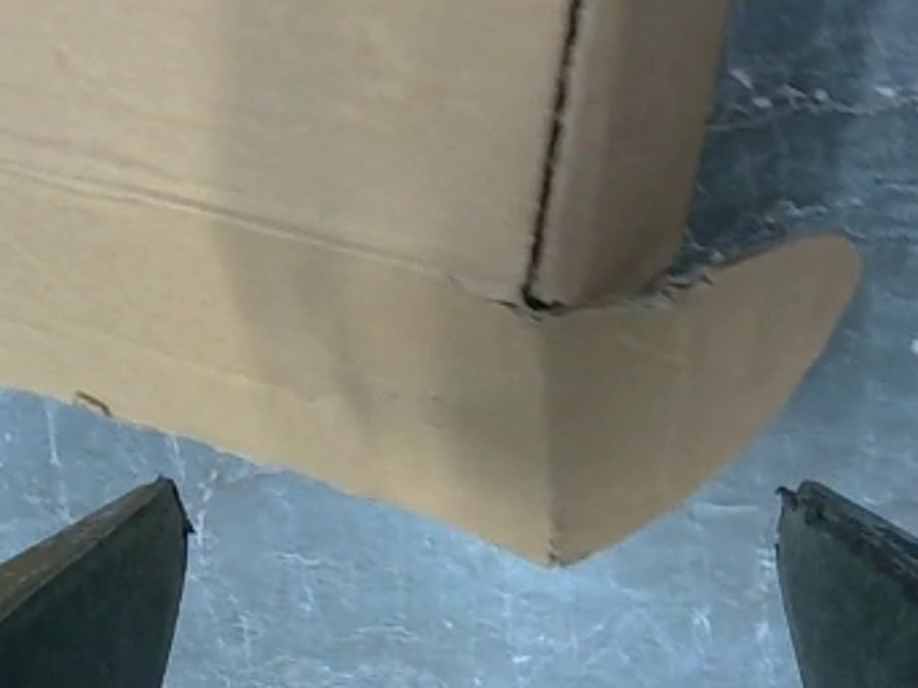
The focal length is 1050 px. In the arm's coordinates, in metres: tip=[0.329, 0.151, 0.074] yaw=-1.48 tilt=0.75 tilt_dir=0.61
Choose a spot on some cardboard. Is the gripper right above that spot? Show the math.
Cardboard: pixel (242, 95)
Spot straight below the gripper: (516, 479)
Offset right in the image ≈ -0.036 m
Offset up in the image ≈ 0.057 m
Image right, in the arm's axes = (cos(yaw), sin(yaw)) = (cos(-1.48), sin(-1.48)) = (0.091, -0.996)
Image up, in the arm's axes = (-sin(yaw), cos(yaw)) = (0.996, 0.091)
Move = offset right × image right + offset up × image up = -0.036 × (0.091, -0.996) + 0.057 × (0.996, 0.091) = (0.053, 0.041) m
Target = tip + move = (0.329, 0.151) + (0.053, 0.041) = (0.382, 0.192) m
Distance to move = √(0.053² + 0.041²) = 0.067 m
Lined up (within 0.02 m)? 0.067 ≥ 0.02, so no
